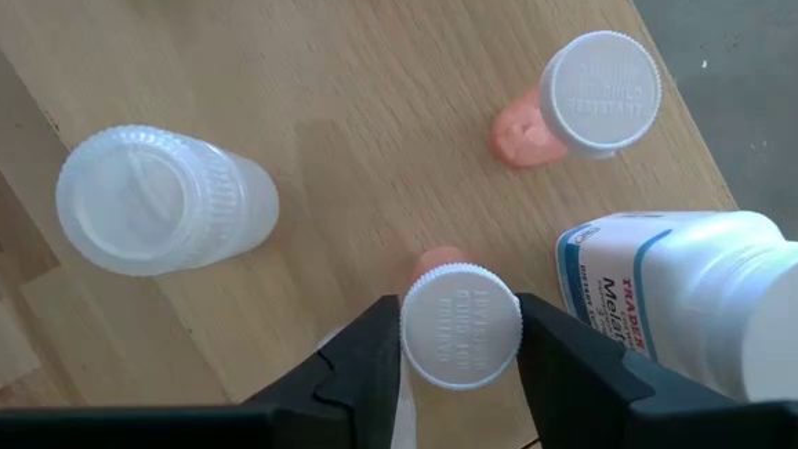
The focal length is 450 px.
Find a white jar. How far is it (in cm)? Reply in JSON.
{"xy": [158, 201], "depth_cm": 9.0}
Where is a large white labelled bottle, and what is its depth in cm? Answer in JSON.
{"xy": [702, 304], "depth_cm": 9.1}
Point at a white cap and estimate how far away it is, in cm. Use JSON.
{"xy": [463, 325], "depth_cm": 9.5}
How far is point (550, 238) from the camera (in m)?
0.164
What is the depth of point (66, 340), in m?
0.287
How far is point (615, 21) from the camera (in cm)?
16.3
